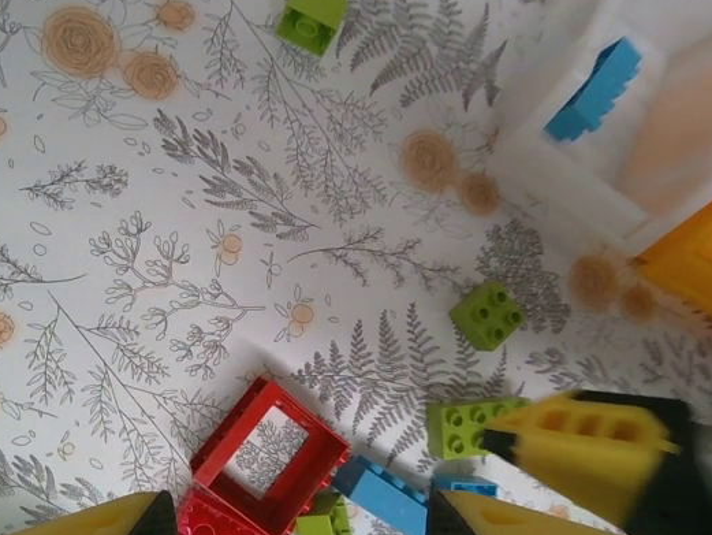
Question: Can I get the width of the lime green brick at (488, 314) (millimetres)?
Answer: 35 mm

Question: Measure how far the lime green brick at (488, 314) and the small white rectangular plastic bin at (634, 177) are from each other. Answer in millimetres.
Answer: 155 mm

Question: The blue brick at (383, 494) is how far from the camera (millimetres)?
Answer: 292 mm

